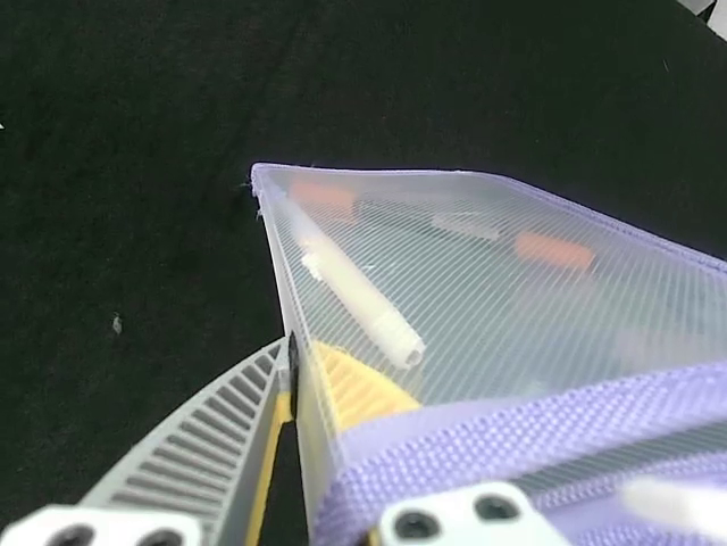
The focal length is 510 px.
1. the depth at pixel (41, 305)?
~9.2 inches
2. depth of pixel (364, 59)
~10.3 inches
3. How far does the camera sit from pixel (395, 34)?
~10.5 inches
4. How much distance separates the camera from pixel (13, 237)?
~9.0 inches
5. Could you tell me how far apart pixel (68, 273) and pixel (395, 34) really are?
~7.8 inches
